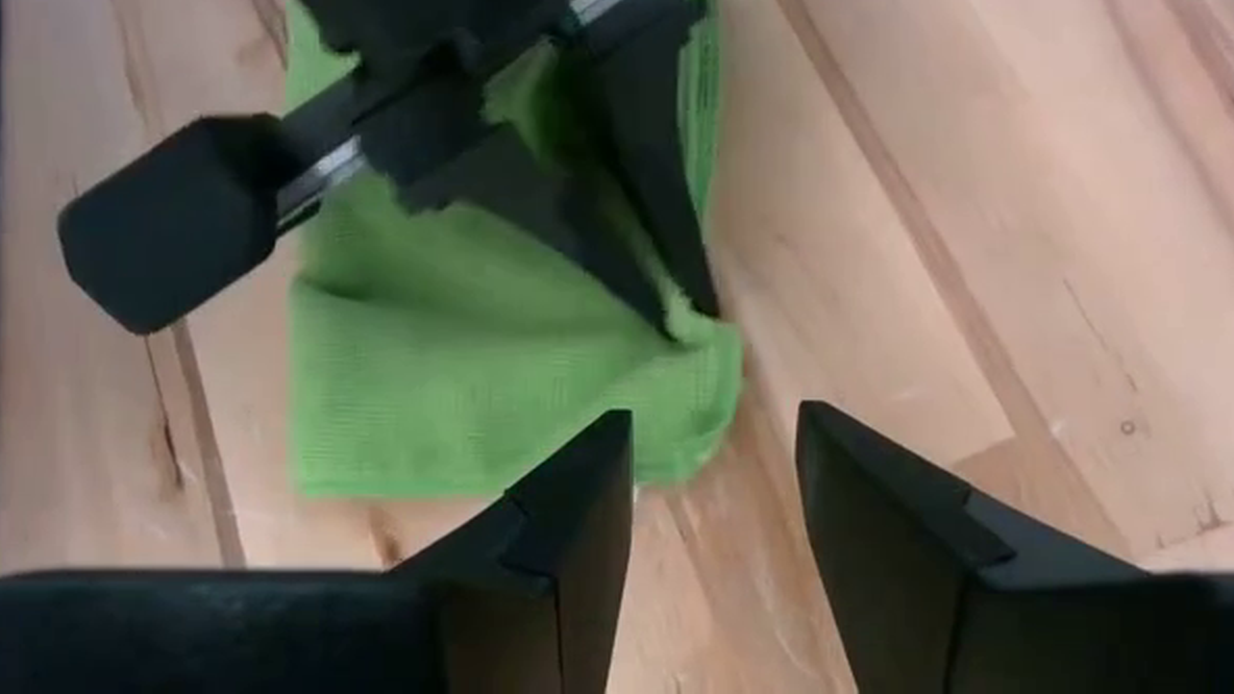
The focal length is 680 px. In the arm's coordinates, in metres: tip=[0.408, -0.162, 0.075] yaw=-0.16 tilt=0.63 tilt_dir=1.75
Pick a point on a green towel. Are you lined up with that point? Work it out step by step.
Green towel: pixel (470, 349)
Where the gripper would land if lowered vertically: (762, 460)
Offset right in the image: about -0.082 m
Offset up in the image: about 0.031 m
Image right, in the arm's axes = (cos(yaw), sin(yaw)) = (cos(-0.16), sin(-0.16)) = (0.987, -0.159)
Image up, in the arm's axes = (-sin(yaw), cos(yaw)) = (0.159, 0.987)
Move = offset right * image right + offset up * image up = -0.082 * (0.987, -0.159) + 0.031 * (0.159, 0.987) = (-0.076, 0.044) m
Target = tip + move = (0.408, -0.162) + (-0.076, 0.044) = (0.332, -0.118) m
Length of the move = sqrt((-0.076)^2 + 0.044^2) = 0.088 m
Lined up (within 0.02 m)? 0.088 >= 0.02, so no
